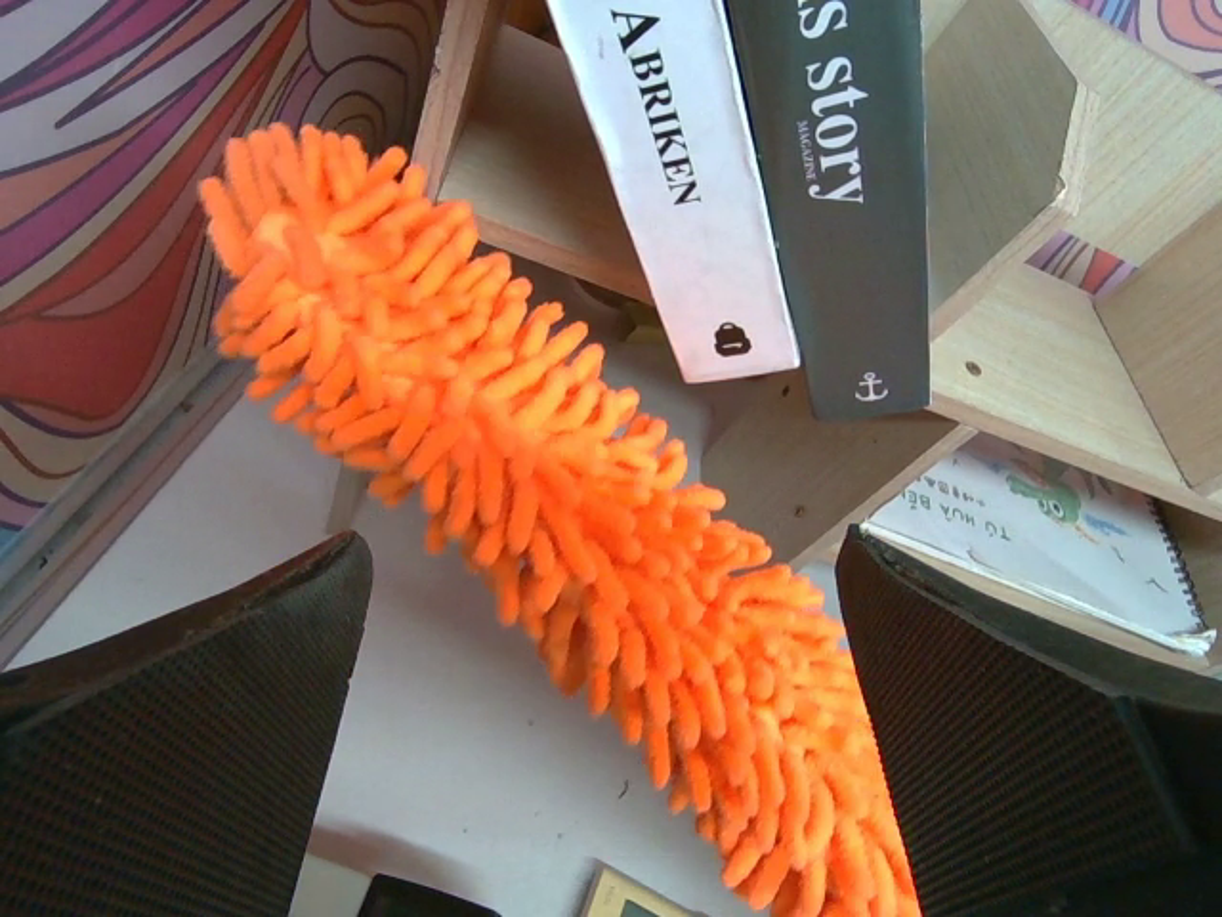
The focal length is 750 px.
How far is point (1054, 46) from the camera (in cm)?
27.2
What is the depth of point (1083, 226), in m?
0.398
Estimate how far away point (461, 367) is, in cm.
21.3
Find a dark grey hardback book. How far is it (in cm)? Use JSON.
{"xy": [833, 86], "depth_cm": 17.1}
